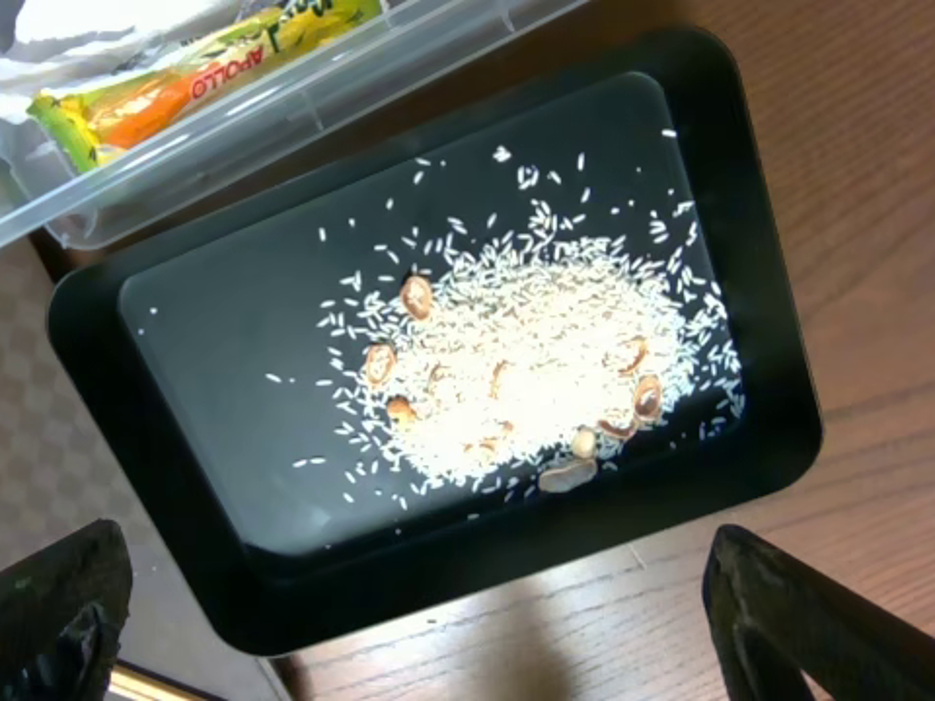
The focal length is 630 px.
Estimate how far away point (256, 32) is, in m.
0.231
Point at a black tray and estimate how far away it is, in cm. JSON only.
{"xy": [178, 320], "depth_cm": 28.0}
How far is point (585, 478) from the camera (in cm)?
29.5
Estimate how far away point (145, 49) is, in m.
0.230
